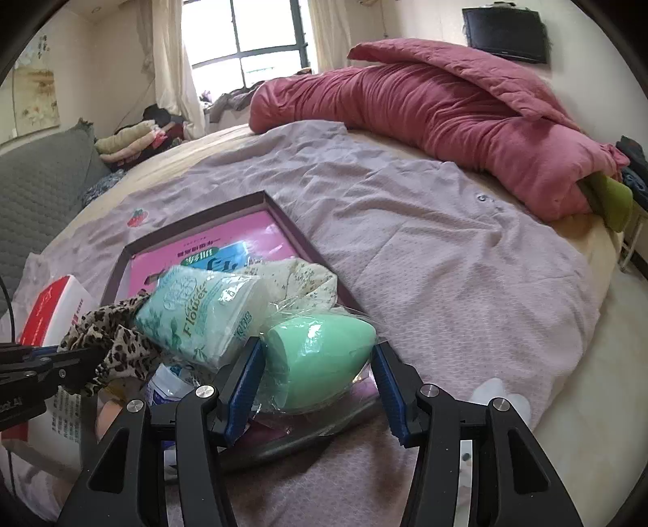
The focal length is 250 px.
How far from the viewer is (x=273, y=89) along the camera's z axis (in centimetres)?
84.8

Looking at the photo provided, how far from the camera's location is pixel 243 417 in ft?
0.252

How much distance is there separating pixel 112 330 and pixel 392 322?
192 mm

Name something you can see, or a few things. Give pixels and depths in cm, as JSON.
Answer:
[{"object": "tissue pack", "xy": [195, 312], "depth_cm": 11.2}, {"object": "bagged green sponge", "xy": [318, 361], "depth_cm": 9.5}]

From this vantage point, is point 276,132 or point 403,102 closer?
point 403,102

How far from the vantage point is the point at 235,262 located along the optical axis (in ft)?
0.840

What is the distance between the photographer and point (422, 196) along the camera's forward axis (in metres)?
0.297

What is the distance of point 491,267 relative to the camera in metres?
0.191

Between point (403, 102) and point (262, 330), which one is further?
point (403, 102)

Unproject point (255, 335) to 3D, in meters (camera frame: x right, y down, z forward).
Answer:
(-0.032, 0.029, 0.120)

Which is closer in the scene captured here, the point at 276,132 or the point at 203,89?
the point at 276,132

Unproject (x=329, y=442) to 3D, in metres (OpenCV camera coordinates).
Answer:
(0.006, 0.094, 0.119)

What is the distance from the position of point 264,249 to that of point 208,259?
6.9 cm

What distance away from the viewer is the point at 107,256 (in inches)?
13.46

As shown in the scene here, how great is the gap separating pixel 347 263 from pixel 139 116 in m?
2.973

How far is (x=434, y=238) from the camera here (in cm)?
23.3

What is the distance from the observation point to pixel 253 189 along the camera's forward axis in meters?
0.393

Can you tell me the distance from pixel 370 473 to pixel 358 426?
1.22 inches
